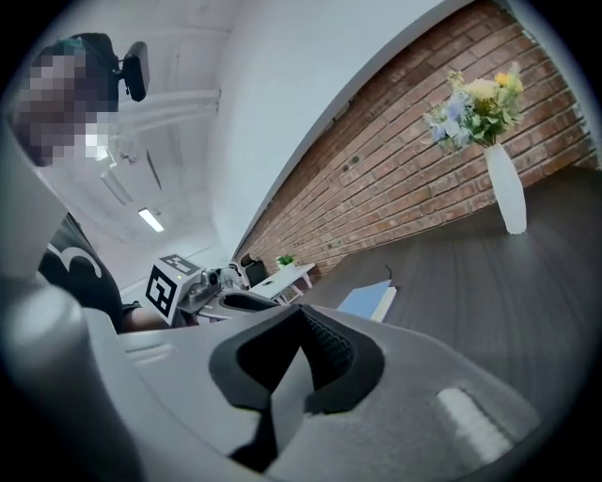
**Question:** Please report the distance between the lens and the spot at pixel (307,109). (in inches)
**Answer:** 20.8

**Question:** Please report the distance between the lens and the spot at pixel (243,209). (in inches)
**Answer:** 62.3

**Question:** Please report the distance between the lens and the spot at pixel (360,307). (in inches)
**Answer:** 12.7

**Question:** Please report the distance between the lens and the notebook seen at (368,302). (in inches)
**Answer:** 12.7

